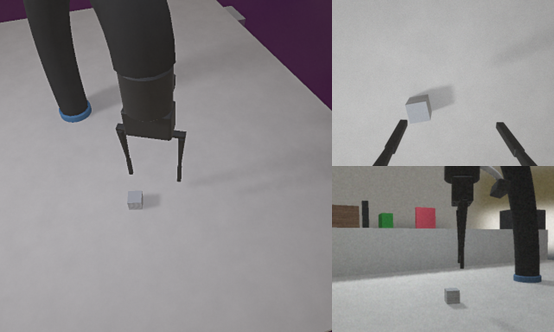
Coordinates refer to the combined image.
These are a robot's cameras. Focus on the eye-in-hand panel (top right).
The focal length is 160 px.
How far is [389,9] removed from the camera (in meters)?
0.22

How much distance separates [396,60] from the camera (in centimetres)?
23.4

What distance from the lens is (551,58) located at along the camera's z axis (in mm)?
233

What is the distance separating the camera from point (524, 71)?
0.24 metres

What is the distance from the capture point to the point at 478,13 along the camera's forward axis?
0.714ft

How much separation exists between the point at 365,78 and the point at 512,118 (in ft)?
0.79

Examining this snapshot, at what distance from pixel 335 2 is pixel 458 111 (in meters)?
0.23

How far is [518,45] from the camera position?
0.23 m

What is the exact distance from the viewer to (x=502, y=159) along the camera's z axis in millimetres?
279

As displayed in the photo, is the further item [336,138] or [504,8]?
[336,138]

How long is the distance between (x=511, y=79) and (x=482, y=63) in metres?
0.05

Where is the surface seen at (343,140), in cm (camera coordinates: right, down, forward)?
(-16.8, 9.7, 27.0)

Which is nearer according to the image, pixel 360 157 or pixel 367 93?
pixel 367 93

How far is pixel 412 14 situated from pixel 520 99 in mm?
205

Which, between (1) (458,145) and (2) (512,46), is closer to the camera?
(2) (512,46)

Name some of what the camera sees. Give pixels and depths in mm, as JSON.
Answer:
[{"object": "cube", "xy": [418, 109], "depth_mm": 222}]

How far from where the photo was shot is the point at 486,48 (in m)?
0.23

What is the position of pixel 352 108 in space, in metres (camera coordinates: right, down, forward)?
(-0.144, 0.040, 0.254)
